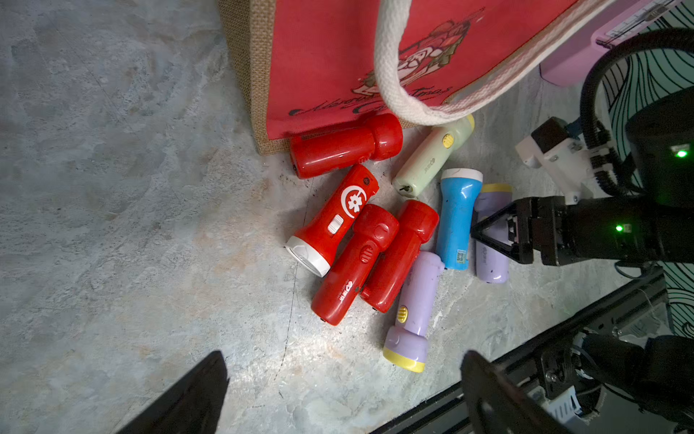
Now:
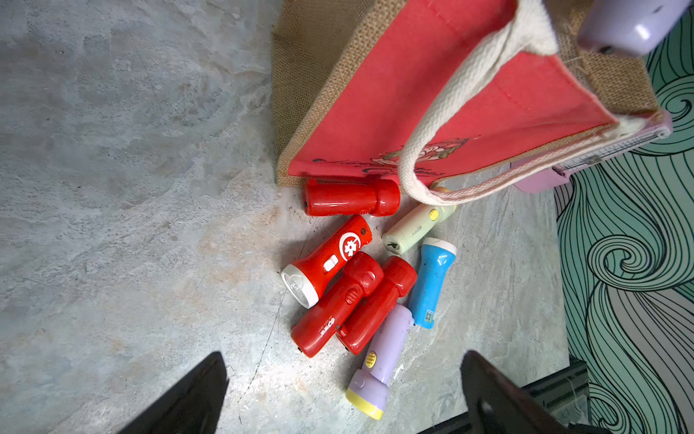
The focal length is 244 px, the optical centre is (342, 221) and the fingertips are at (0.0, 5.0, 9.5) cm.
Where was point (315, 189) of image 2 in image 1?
[302, 148]
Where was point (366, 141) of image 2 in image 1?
[335, 67]
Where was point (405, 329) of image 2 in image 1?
[436, 275]
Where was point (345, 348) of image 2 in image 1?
[372, 308]
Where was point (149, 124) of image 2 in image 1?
[107, 124]
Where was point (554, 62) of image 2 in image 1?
out of view
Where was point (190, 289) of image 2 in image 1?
[198, 284]
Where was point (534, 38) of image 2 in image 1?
out of view
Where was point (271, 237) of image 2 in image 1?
[268, 212]
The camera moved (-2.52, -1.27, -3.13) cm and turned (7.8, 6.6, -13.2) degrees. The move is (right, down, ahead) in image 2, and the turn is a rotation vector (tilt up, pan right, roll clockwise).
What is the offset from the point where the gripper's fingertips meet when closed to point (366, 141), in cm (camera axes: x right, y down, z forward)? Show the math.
Same point in image 1: (335, 67)
Lens distortion: small
Corrected for the turn = (335, 67) rotated by (-7.8, -6.6, 13.2) degrees = (338, 109)
Shift in y = 109 - 141 = -32 px
Pixels from centre = 109 - 221 = -112 px
Depth = (focal length * move down - pixels from centre * move ahead) / shift = (244 * (-1.27) - (-112) * (-3.13)) / (-32) = (-309.88 - 350.56) / (-32) = -660.44 / (-32) = 20.6 cm
Right of the camera ~ 2.0 cm
Down from the camera ~ -6.3 cm
From the fingertips = (right, down, depth) - fingertips = (2.0, -6.3, 20.6) - (0.0, 5.0, 9.5) = (2.0, -11.3, 11.1) cm
Is that point where the fingertips would close? no
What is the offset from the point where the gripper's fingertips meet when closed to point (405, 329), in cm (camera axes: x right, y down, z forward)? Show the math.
Same point in image 1: (436, 275)
Lens distortion: small
Corrected for the turn = (436, 275) rotated by (-7.8, -6.6, 13.2) degrees = (390, 326)
Shift in x = 390 - 405 = -15 px
Pixels from centre = 390 - 342 = 48 px
Depth = (focal length * move right - pixels from centre * move ahead) / shift = (244 * (-2.52) - 48 * (-3.13)) / (-15) = (-614.88 - (-150.24)) / (-15) = -464.64 / (-15) = 31.0 cm
Right of the camera ~ 8.1 cm
Down from the camera ~ 12.9 cm
From the fingertips = (right, down, depth) - fingertips = (8.1, 12.9, 31.0) - (0.0, 5.0, 9.5) = (8.1, 7.9, 21.5) cm
Is that point where the fingertips would close? no
